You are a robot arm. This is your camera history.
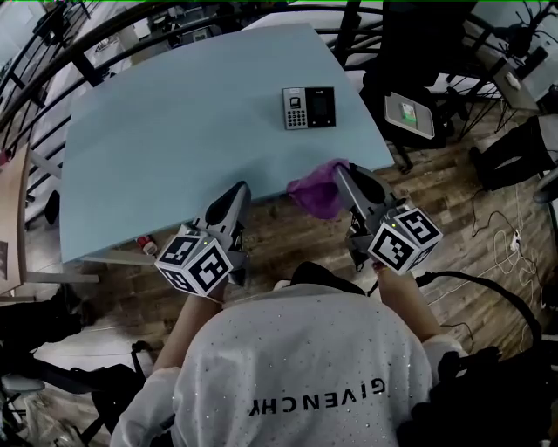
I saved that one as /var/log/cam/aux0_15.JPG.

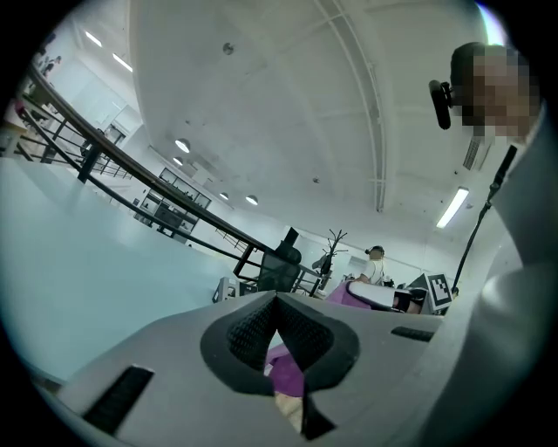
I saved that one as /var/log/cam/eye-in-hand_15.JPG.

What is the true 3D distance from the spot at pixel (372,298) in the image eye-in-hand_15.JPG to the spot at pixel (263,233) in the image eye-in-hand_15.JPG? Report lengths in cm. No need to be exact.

520 cm

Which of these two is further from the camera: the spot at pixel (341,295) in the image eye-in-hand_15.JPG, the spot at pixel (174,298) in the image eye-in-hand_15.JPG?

the spot at pixel (174,298) in the image eye-in-hand_15.JPG

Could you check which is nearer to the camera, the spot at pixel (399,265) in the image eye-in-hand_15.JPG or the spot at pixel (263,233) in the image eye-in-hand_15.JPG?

the spot at pixel (399,265) in the image eye-in-hand_15.JPG

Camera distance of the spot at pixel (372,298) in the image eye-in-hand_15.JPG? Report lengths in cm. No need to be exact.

17 cm

